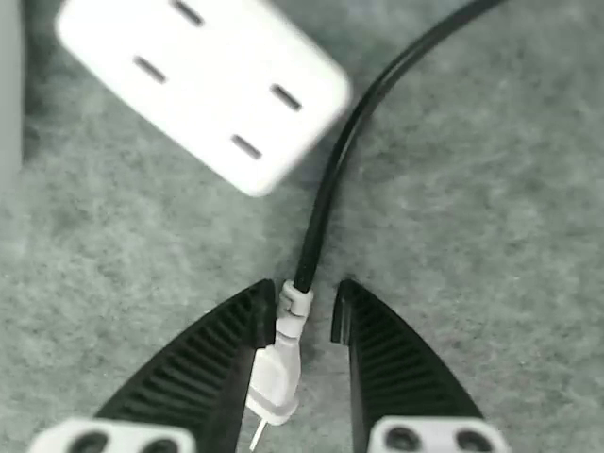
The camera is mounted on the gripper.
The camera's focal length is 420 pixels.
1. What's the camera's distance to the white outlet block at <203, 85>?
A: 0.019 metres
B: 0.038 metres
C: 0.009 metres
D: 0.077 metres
D
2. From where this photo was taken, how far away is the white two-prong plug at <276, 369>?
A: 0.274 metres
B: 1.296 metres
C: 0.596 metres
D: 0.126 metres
D
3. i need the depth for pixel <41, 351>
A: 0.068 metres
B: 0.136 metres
B
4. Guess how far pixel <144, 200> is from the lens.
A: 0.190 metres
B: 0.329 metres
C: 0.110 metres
C
